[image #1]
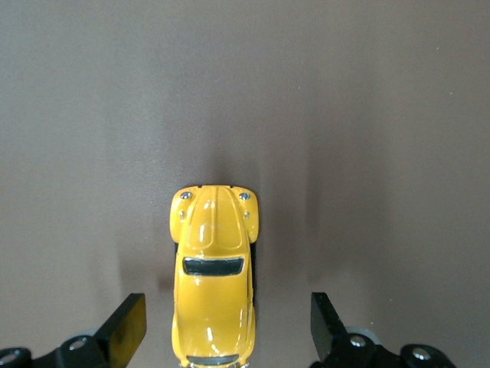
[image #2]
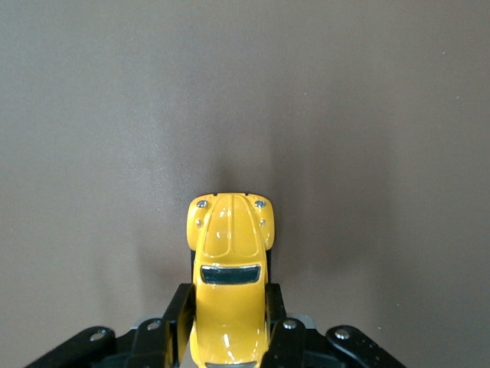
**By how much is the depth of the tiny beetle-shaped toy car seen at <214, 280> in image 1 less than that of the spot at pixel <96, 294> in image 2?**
2.5 cm

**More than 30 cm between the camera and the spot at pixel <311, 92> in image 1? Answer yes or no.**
no

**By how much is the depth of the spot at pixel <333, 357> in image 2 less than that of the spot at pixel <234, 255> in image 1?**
4.9 cm

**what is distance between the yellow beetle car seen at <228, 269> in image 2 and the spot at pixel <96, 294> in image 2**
approx. 8.7 cm

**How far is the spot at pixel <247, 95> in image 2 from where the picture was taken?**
approx. 16.9 cm

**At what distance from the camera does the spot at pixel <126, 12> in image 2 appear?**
approx. 16.2 cm

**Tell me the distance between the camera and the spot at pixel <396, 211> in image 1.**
approx. 18.0 cm

